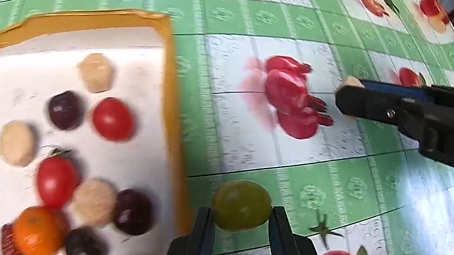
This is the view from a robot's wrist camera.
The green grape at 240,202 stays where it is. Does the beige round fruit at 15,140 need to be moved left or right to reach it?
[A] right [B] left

[A]

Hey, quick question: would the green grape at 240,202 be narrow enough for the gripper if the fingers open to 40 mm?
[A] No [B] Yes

[B]

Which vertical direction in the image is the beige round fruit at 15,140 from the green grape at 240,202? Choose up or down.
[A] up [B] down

[A]

